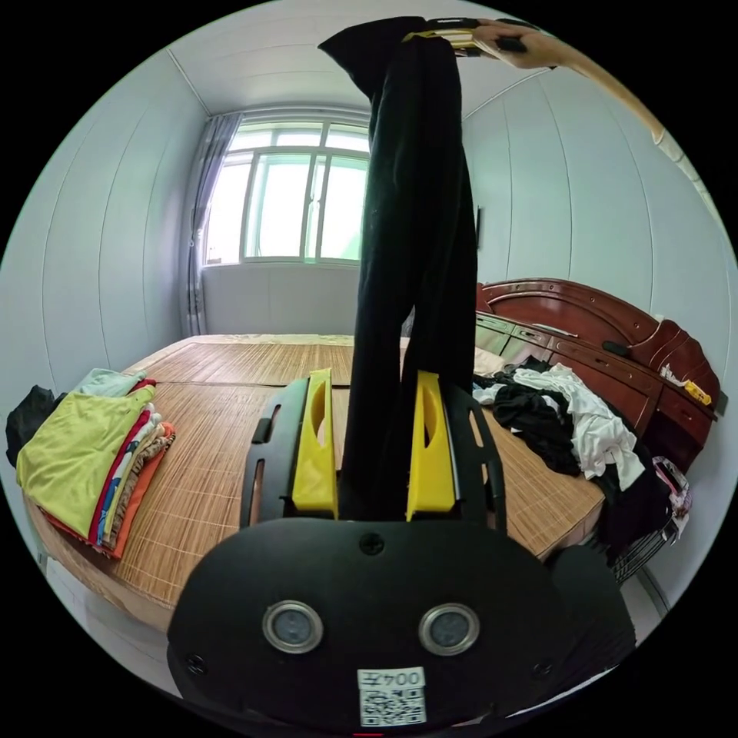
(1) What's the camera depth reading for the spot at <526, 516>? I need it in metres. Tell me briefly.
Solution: Looks like 0.47 meters.
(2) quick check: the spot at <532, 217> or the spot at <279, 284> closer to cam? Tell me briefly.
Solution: Should be the spot at <532, 217>.
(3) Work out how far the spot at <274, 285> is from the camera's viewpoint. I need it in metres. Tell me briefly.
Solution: 3.01 meters.
